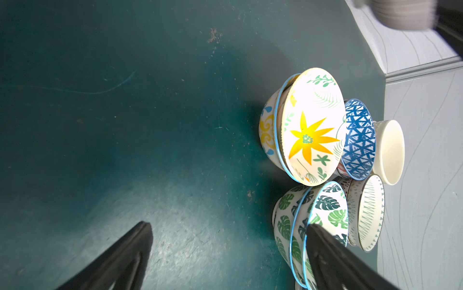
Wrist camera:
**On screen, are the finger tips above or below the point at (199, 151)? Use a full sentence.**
In the 2D image, the finger tips are below the point at (199, 151).

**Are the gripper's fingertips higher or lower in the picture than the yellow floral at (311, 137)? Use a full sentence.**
The gripper's fingertips are lower in the picture.

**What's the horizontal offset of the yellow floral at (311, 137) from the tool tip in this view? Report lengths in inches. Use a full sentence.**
I need to move sideways to line up with the yellow floral at (311, 137), and the move is 4.4 inches right.

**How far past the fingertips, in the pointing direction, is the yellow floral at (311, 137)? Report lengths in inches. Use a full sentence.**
To be level with the yellow floral at (311, 137), the gripper must still advance 5.5 inches.

